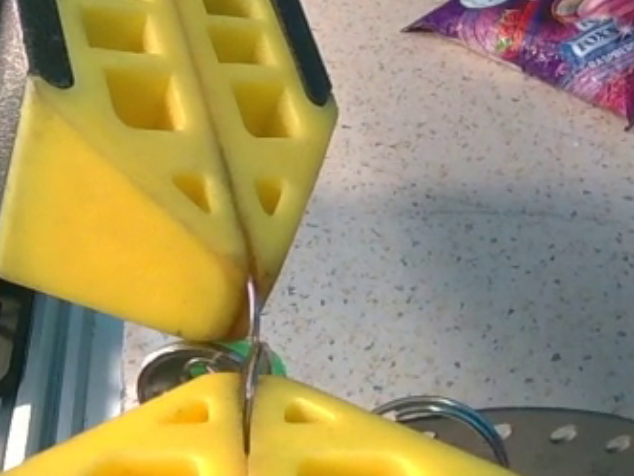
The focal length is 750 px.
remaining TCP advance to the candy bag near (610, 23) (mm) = 327
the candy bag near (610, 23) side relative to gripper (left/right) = right
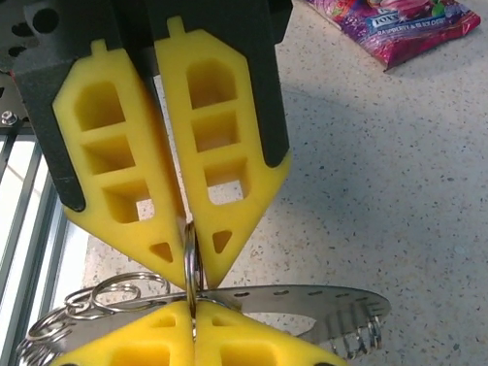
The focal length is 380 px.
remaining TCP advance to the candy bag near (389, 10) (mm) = 360
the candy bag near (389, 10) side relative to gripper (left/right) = right
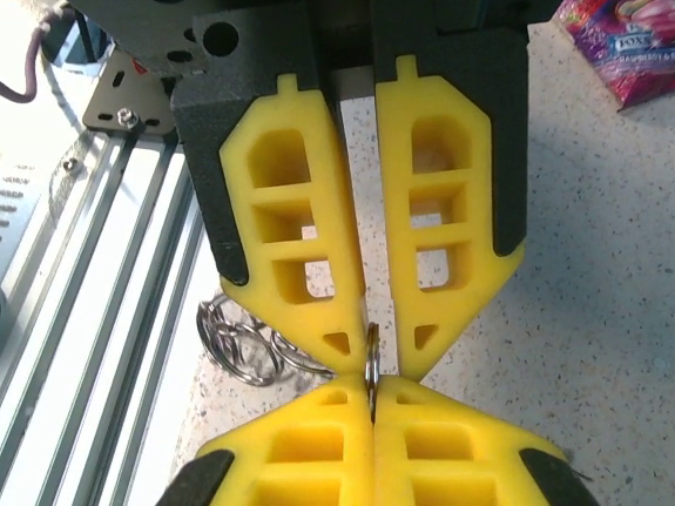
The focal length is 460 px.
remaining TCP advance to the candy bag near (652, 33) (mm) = 317
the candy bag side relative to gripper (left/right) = right
